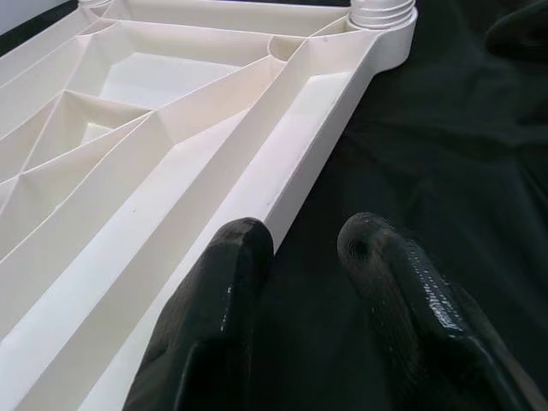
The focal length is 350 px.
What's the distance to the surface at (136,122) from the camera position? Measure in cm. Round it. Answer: 19 cm.
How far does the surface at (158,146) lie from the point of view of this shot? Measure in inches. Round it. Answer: 8 in.
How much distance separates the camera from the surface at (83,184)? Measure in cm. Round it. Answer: 18 cm.
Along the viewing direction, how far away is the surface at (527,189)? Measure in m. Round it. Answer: 0.19 m.
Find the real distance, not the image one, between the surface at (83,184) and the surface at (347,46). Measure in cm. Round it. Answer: 19 cm.
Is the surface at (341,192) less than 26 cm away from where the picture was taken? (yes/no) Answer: Yes.
